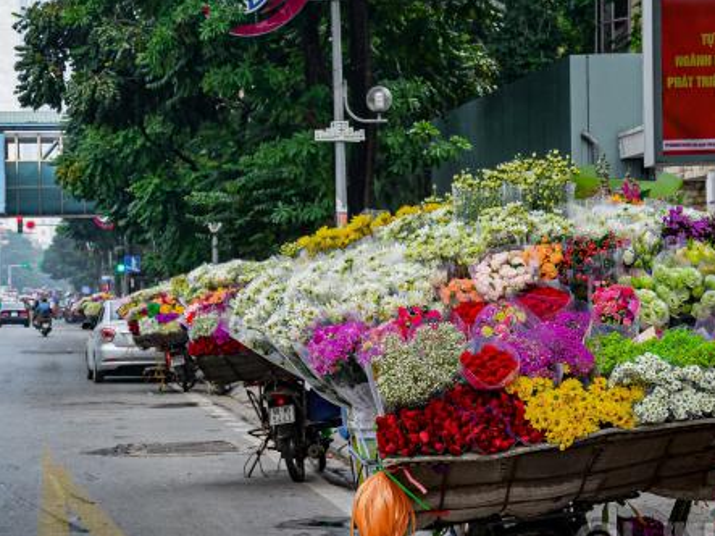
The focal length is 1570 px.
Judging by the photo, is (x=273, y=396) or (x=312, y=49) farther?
(x=312, y=49)

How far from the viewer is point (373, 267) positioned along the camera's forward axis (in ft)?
21.0

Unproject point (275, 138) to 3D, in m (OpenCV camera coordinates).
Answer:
(-1.37, -2.17, 26.25)

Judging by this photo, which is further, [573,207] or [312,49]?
[312,49]

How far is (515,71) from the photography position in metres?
37.9

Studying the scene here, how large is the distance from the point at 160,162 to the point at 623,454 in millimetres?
27339

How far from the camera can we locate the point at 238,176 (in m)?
27.8

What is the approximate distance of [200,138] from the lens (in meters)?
29.4

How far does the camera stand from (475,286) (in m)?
5.82

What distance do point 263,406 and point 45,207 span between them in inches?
2556

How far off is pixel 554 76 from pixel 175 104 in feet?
22.2

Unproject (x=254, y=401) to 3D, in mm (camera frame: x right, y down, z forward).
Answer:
(-900, 1161, 13697)

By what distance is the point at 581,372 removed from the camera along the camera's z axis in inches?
211

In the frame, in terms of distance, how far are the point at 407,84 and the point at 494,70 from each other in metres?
5.08

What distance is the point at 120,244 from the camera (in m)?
75.4

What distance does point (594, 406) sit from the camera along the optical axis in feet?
17.1

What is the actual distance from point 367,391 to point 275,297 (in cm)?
222

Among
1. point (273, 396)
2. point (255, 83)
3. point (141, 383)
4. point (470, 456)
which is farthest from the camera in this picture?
point (141, 383)

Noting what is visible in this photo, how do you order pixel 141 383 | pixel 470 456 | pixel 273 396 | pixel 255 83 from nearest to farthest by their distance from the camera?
pixel 470 456 → pixel 273 396 → pixel 255 83 → pixel 141 383

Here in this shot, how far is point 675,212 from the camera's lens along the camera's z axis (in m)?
5.96

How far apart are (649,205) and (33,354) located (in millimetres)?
39226

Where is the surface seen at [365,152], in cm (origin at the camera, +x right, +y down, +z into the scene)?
(12, -177, 2416)

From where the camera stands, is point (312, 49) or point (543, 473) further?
point (312, 49)
